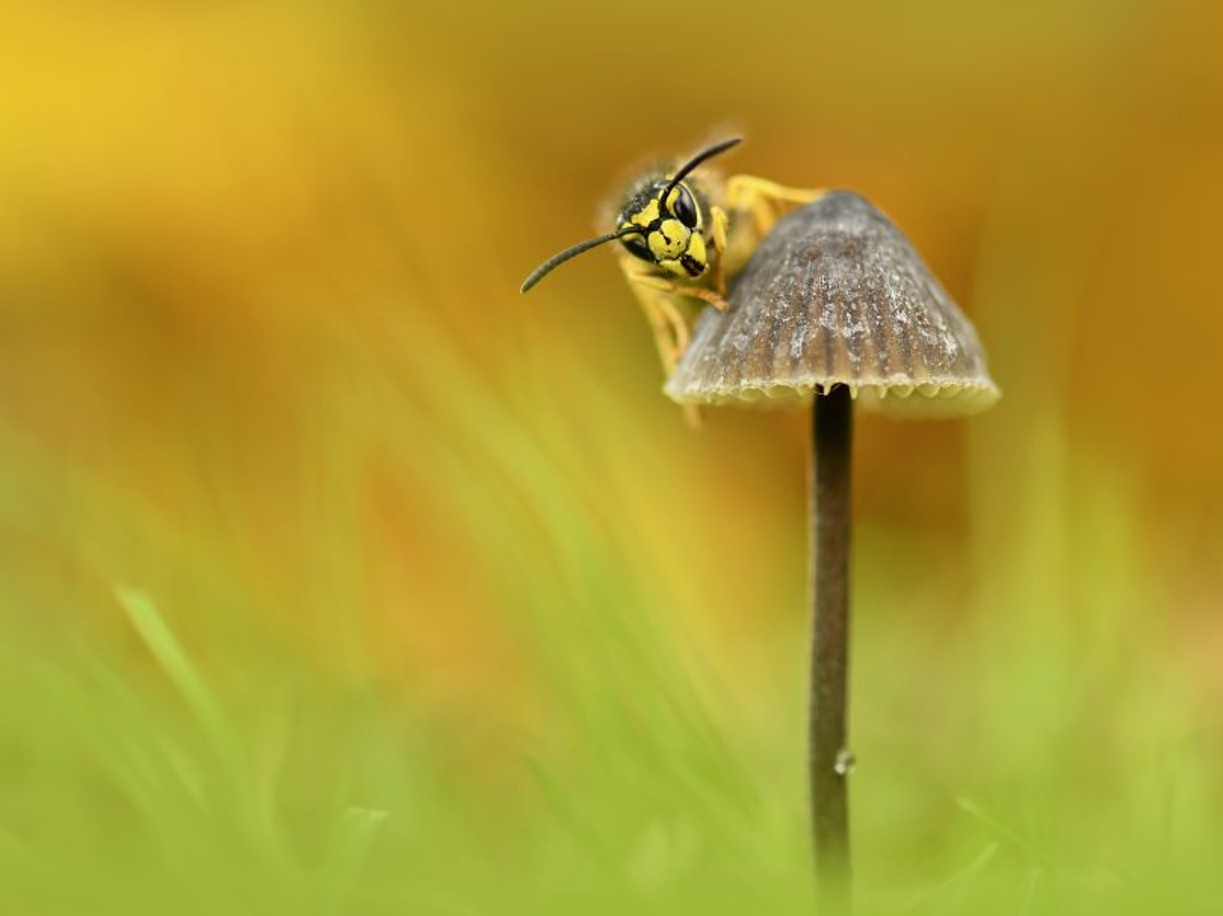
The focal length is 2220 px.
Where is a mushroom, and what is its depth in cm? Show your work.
Pixel: (832, 358)
Edge pixels: (832, 909), (838, 191)
Span in pixels = sqrt((838 - 832)**2 + (909 - 191)**2) = 718 px
True span ~ 2.9 cm
Depth = focal length * true span / span in pixels = 2220 * 2.9 / 718 = 9.0 cm
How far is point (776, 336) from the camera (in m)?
0.089
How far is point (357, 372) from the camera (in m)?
0.129
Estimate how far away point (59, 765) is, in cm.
9.9
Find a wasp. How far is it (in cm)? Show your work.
Pixel: (685, 239)
Edge pixels: (520, 292), (768, 180)
Span in pixels = sqrt((768 - 520)**2 + (292 - 180)**2) = 272 px
True span ~ 1.2 cm
Depth = focal length * true span / span in pixels = 2220 * 1.2 / 272 = 9.8 cm
